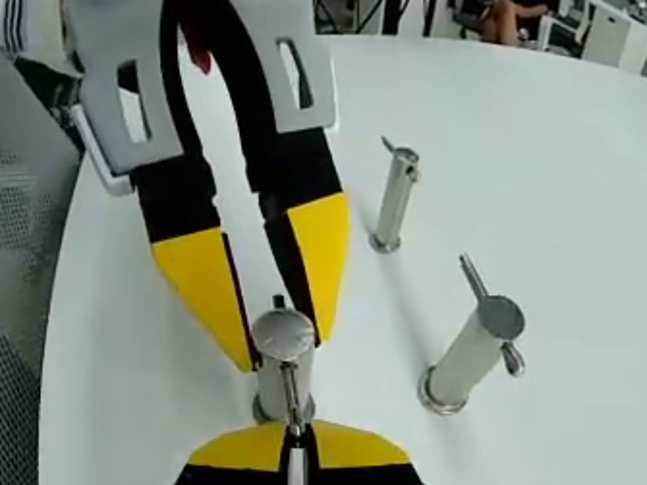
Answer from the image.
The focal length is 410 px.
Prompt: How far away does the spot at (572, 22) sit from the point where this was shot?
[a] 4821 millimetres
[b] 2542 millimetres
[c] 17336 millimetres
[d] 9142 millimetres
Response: [b]

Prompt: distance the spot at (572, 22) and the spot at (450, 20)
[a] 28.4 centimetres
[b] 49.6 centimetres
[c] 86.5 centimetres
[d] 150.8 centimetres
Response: [d]

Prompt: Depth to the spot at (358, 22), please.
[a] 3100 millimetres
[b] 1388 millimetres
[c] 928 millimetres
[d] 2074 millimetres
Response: [d]

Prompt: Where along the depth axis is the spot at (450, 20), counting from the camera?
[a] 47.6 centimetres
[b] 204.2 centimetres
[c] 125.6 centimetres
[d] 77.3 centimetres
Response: [b]

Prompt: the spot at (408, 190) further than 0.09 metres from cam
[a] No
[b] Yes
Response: [b]

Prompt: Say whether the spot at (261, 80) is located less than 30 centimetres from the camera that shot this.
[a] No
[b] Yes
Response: [b]

